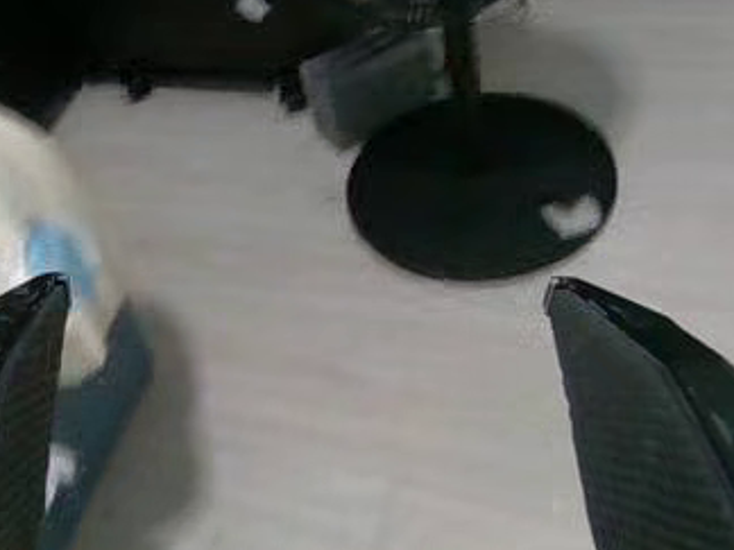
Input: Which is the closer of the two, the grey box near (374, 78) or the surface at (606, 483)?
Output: I'd say the surface at (606, 483).
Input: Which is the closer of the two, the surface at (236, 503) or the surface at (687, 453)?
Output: I'd say the surface at (687, 453).
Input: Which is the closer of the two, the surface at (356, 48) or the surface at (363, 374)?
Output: I'd say the surface at (363, 374).
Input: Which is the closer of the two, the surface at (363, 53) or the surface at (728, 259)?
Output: I'd say the surface at (728, 259).
